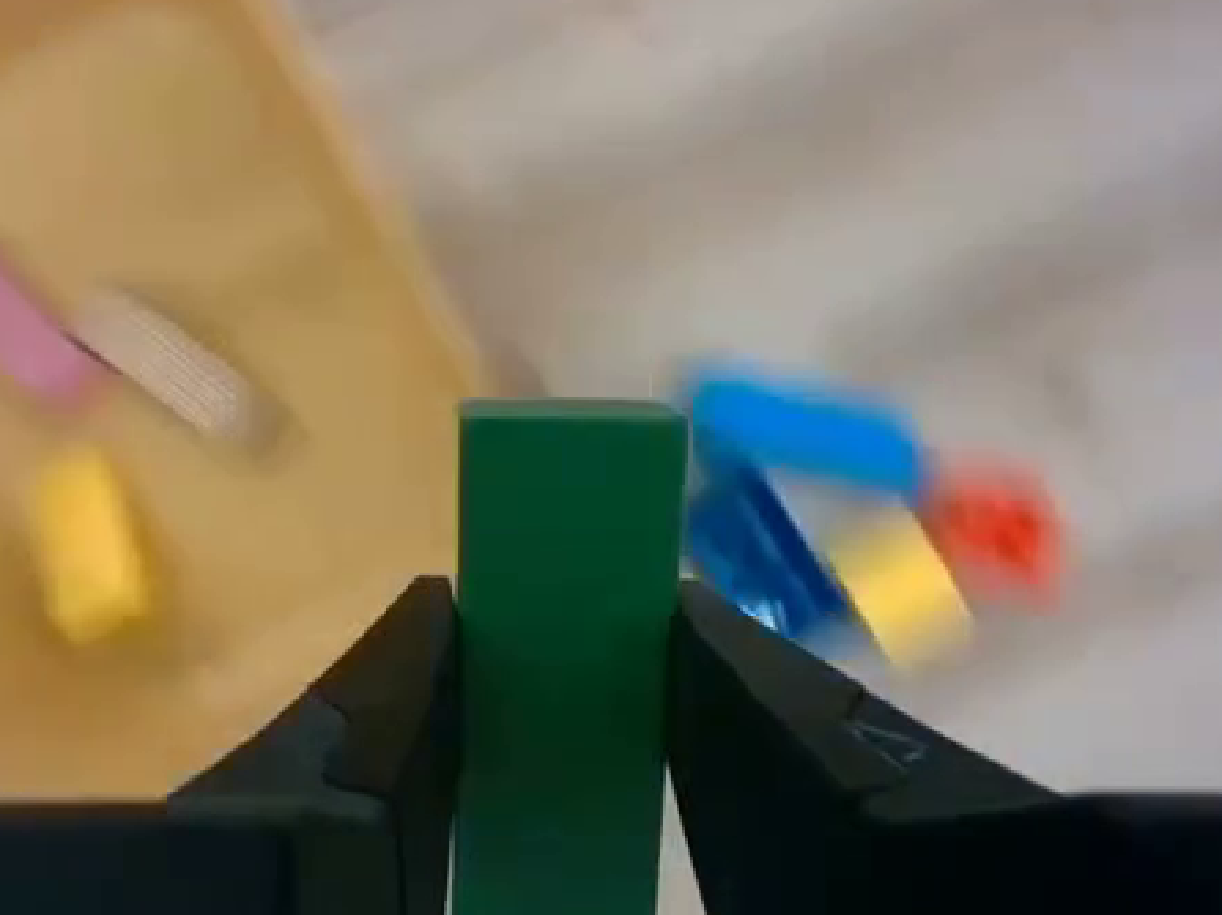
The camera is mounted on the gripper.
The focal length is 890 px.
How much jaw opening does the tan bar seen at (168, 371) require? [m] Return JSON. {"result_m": 0.025}
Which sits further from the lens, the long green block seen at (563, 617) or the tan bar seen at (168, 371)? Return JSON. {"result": "tan bar"}
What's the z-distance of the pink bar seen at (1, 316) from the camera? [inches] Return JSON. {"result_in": 12.4}
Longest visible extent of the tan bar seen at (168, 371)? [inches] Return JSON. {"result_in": 3.3}
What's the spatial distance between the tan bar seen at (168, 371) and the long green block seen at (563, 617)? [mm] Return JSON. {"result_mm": 254}
